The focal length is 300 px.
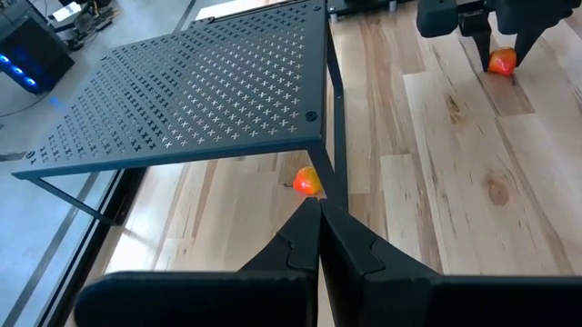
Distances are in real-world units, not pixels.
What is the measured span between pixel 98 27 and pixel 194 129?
12.642ft

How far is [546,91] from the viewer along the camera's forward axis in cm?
34.4

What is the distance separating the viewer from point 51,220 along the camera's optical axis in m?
1.801

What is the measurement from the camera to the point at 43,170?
28.9 cm

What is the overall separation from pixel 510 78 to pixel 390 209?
239 mm

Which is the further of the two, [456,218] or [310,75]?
[456,218]

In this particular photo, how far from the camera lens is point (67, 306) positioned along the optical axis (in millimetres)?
345

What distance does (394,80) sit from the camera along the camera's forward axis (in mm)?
424

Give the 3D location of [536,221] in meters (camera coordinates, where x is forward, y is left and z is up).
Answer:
(0.268, -0.224, -0.051)

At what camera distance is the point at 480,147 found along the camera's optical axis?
326 millimetres

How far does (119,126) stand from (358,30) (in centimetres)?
42.0

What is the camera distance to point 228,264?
0.326 meters

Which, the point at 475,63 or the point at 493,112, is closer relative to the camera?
the point at 493,112

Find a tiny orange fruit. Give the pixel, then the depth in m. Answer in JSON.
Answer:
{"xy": [307, 183], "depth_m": 0.332}

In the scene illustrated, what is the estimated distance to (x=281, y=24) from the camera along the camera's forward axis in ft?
1.087

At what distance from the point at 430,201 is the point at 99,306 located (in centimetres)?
31.9

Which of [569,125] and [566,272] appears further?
[569,125]

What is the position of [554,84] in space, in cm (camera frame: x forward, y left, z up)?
(34.7, -31.1, 9.8)
